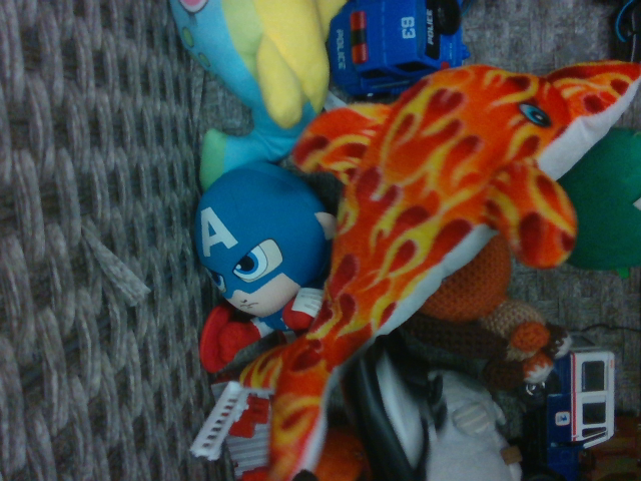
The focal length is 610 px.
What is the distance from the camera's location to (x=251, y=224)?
0.975 feet

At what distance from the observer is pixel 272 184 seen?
305 millimetres

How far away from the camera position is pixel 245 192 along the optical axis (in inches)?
11.90

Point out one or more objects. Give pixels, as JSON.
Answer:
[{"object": "gamepad", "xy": [397, 427]}, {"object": "blue police car", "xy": [397, 45]}, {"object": "orange flame-patterned plush", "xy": [430, 199]}]
